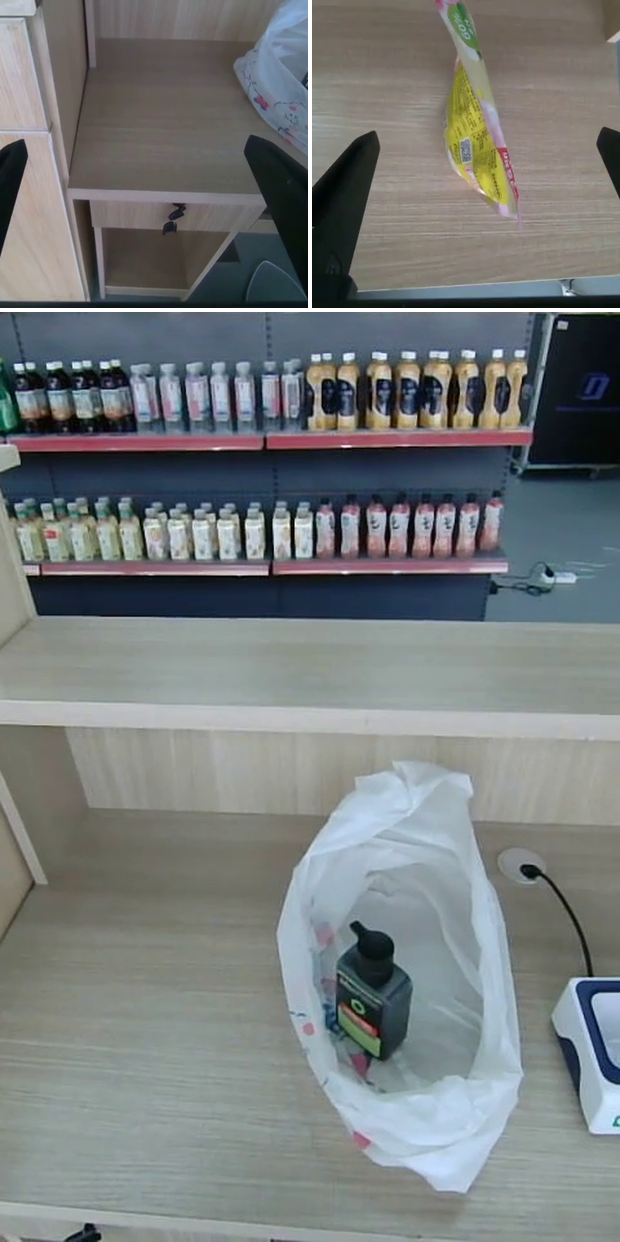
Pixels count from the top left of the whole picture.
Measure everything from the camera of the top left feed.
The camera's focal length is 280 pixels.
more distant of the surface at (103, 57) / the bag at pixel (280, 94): the surface at (103, 57)
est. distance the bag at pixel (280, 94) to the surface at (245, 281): 80.3 centimeters
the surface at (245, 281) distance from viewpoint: 107.2 centimeters
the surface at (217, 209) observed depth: 49.5 centimeters
